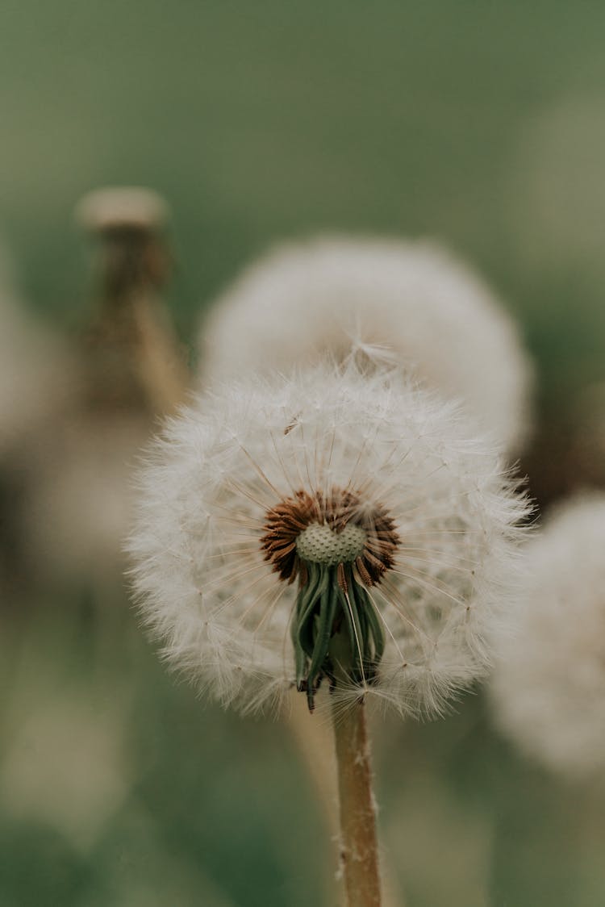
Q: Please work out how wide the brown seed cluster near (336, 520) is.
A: 0.6 inches
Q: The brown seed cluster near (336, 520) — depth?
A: 5.2 inches
